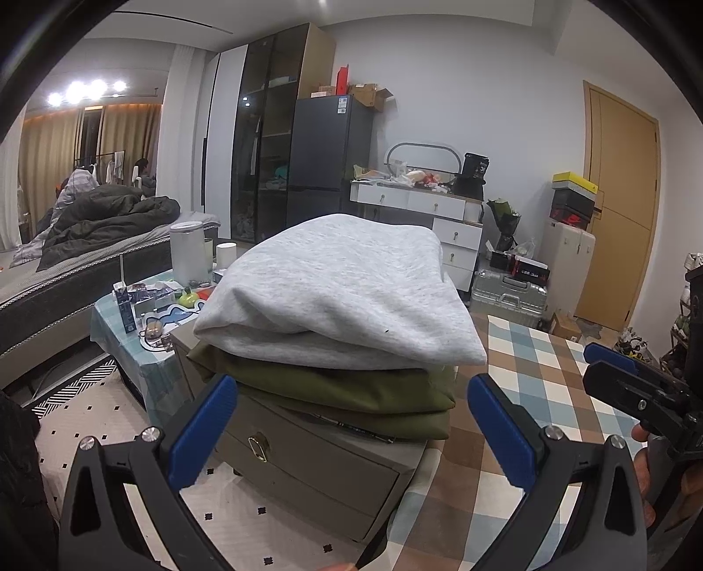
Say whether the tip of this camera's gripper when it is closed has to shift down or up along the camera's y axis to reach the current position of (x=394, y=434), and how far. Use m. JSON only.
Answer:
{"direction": "down", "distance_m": 0.087}

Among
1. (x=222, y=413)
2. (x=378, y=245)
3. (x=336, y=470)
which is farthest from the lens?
(x=378, y=245)

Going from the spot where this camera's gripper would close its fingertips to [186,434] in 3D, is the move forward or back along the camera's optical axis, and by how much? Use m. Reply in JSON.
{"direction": "back", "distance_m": 0.069}

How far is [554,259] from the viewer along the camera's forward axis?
1.355 meters

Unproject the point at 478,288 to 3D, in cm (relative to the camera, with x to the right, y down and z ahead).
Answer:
(73.5, -6.2, 145.3)

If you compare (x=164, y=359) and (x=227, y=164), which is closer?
(x=164, y=359)

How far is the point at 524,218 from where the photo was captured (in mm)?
1724

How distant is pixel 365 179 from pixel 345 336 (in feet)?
5.917

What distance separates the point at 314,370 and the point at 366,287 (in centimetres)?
8.2

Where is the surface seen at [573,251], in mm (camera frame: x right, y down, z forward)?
(1384, -294, 1249)

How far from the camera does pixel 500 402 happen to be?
78 mm

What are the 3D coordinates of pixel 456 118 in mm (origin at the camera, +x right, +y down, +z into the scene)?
(829, -1422, 1672)

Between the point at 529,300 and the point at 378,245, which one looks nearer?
the point at 378,245

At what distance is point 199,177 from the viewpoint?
230.2 cm

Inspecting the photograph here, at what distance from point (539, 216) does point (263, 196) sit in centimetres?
229.5

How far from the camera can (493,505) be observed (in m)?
0.189

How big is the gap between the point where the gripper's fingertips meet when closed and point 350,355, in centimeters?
8.1

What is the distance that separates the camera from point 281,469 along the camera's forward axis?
335 millimetres

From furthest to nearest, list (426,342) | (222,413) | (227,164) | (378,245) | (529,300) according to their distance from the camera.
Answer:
(227,164)
(529,300)
(378,245)
(426,342)
(222,413)

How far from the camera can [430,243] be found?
1.128 ft

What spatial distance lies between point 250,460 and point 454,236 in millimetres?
1639

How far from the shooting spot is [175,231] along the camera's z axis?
69.5cm

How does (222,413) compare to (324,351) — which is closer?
(222,413)

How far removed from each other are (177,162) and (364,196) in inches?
80.12

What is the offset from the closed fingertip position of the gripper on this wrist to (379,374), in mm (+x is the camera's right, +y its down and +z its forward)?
(24, 28, 88)

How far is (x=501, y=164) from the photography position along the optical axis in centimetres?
165.7

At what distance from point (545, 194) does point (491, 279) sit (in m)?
0.995
